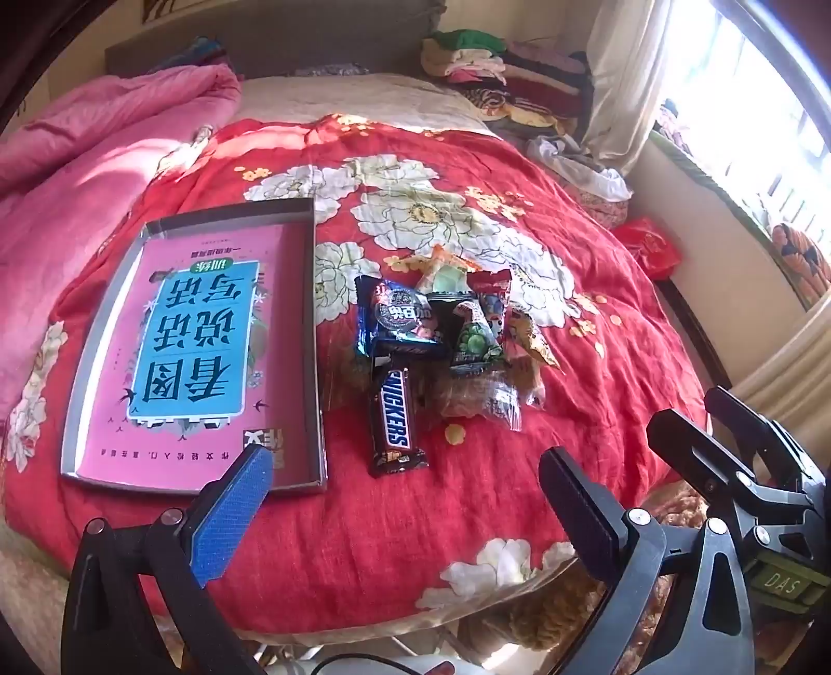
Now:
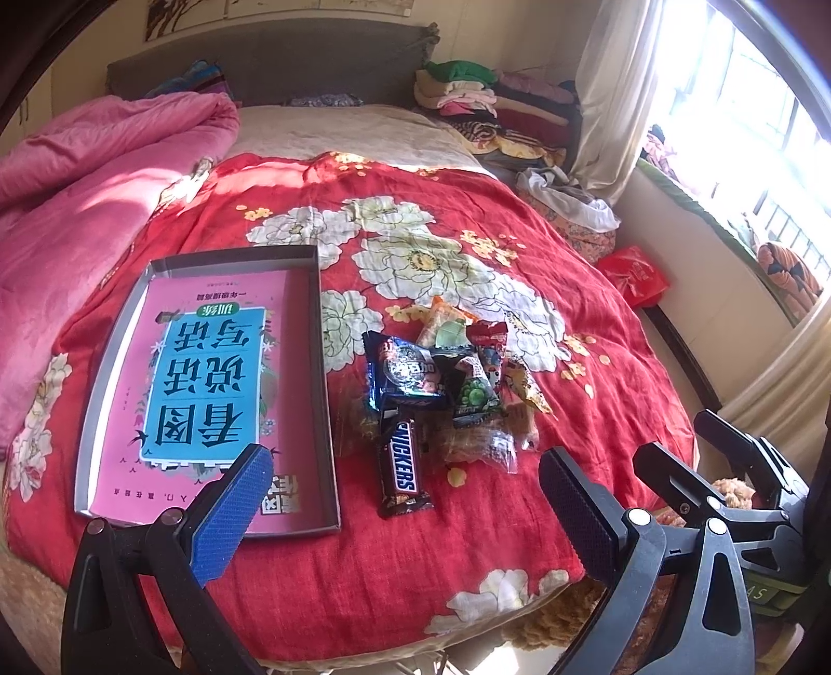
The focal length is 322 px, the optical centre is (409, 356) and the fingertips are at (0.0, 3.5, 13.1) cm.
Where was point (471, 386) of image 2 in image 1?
[470, 332]
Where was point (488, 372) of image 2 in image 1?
[490, 320]
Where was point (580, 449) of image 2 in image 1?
[590, 410]
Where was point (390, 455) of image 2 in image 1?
[381, 406]
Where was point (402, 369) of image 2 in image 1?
[395, 312]
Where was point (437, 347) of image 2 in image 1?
[434, 291]
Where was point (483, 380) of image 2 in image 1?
[483, 326]
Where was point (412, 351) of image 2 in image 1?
[407, 295]
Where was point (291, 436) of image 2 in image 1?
[279, 389]
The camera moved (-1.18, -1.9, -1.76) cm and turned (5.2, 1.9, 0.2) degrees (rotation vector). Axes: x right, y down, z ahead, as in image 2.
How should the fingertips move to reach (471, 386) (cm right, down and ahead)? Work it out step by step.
Match in image 1: (470, 332)
Lens distortion: small
Corrected for the turn = (470, 332) rotated by (-5.2, -1.9, -0.2) degrees = (459, 361)
Parallax in y = 361 − 386 = -25 px
Pixels from centre = 361 − 356 = 5 px
Depth = (focal length × move down − pixels from centre × move ahead) ÷ parallax = (322 × (-1.9) − 5 × (-1.76)) ÷ (-25) = (-611.8 − (-8.8)) ÷ (-25) = -603 ÷ (-25) = 24.1 cm
Right of the camera = (x − centre x) × depth ÷ focal length = (471 − 409) × 24.1 ÷ 322 = 4.6 cm
Down from the camera = (y − centre y) × depth ÷ focal length = (386 − 356) × 24.1 ÷ 322 = 2.2 cm
From the fingertips = (right, down, depth) − fingertips = (4.6, 2.2, 24.1) − (0.0, 3.5, 13.1) = (4.6, -1.3, 11.0) cm
If I closed now, would that point be between the fingertips? no
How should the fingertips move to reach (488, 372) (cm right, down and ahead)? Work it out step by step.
Match in image 1: (490, 320)
Lens distortion: small
Corrected for the turn = (490, 320) rotated by (-5.2, -1.9, -0.2) degrees = (478, 349)
Parallax in y = 349 − 372 = -23 px
Pixels from centre = 349 − 356 = -7 px
Depth = (focal length × move down − pixels from centre × move ahead) ÷ parallax = (322 × (-1.9) − (-7) × (-1.76)) ÷ (-23) = (-611.8 − 12.32) ÷ (-23) = -624.12 ÷ (-23) = 27.1 cm
Right of the camera ≈ 6.8 cm
Down from the camera ≈ 1.4 cm
From the fingertips = (right, down, depth) − fingertips = (6.8, 1.4, 27.1) − (0.0, 3.5, 13.1) = (6.8, -2.1, 14.0) cm
If I closed now, would that point be between the fingertips? no
